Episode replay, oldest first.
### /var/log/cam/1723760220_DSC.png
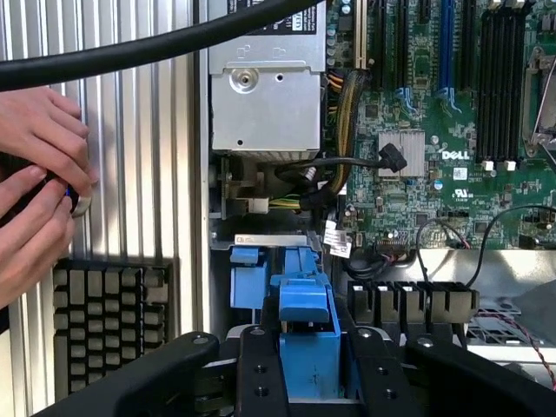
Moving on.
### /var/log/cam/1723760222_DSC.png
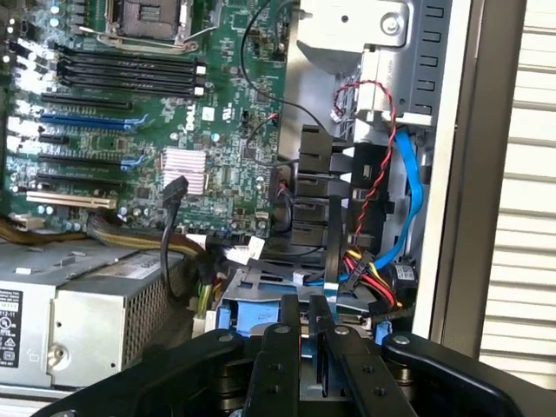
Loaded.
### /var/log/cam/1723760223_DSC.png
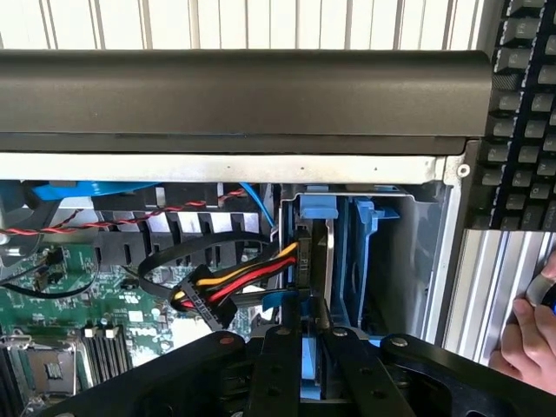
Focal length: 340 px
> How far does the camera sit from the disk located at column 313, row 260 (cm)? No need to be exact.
roughly 17 centimetres
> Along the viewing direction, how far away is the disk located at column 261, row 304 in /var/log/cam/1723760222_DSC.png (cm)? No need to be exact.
roughly 23 centimetres
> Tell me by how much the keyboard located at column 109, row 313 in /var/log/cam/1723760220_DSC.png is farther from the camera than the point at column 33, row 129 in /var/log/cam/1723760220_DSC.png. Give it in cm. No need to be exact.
roughly 6 centimetres
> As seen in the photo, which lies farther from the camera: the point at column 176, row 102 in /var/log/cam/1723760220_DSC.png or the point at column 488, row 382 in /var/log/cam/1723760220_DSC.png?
the point at column 176, row 102 in /var/log/cam/1723760220_DSC.png
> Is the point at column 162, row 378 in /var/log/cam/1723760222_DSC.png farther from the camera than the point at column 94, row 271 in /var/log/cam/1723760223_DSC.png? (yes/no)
no
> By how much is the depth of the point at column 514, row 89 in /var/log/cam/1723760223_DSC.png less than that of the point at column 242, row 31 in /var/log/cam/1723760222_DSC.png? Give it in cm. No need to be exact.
10 centimetres
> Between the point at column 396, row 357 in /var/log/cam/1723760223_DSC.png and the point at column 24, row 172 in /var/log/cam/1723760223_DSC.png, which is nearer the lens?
the point at column 396, row 357 in /var/log/cam/1723760223_DSC.png
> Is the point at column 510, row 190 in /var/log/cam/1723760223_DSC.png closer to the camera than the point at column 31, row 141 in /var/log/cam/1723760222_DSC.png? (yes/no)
yes
